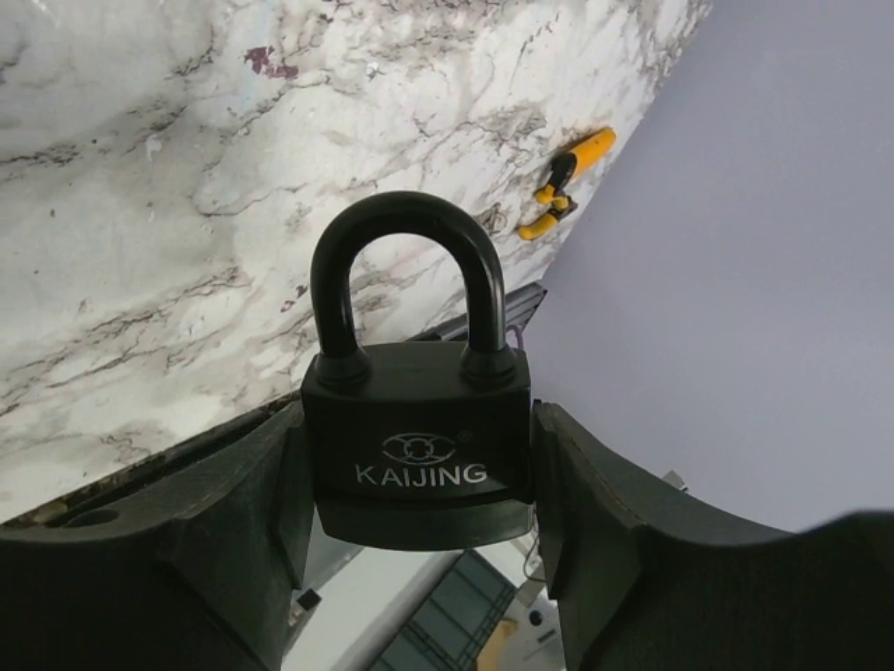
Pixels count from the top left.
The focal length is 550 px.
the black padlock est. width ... 5 cm
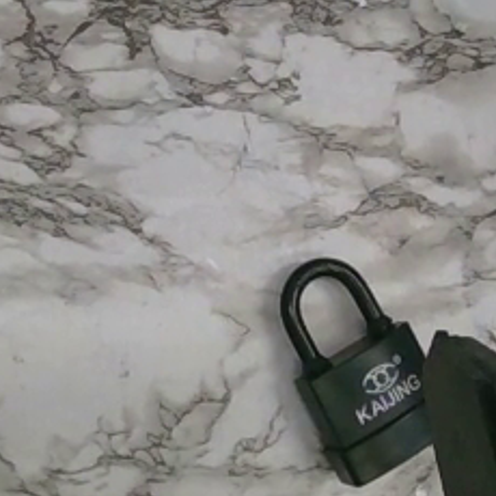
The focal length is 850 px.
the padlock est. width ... 5 cm
